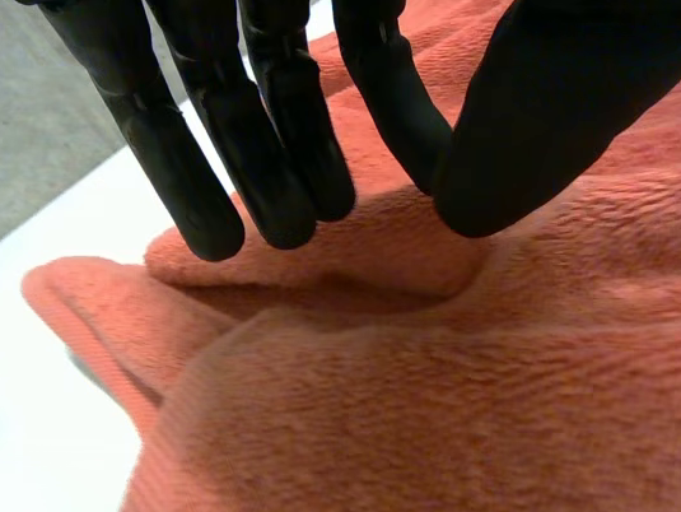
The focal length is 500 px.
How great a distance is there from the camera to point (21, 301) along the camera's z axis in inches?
13.75

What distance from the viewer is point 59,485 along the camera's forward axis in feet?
0.60

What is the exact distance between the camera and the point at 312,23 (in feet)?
2.05

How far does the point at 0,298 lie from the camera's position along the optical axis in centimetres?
37.7

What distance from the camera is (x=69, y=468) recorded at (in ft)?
0.62

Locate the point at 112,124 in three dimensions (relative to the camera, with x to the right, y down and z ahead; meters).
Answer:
(-0.267, -0.154, 0.587)

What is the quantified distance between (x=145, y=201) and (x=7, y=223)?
0.25 metres

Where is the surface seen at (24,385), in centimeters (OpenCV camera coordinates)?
(-15.9, 6.5, 25.3)

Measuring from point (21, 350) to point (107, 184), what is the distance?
244mm

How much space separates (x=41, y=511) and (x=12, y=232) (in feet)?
1.45

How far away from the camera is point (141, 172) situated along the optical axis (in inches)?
18.16

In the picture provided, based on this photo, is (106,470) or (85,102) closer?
(106,470)

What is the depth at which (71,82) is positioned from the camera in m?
0.55

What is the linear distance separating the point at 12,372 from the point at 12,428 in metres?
0.05

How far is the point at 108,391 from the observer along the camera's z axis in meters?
0.21

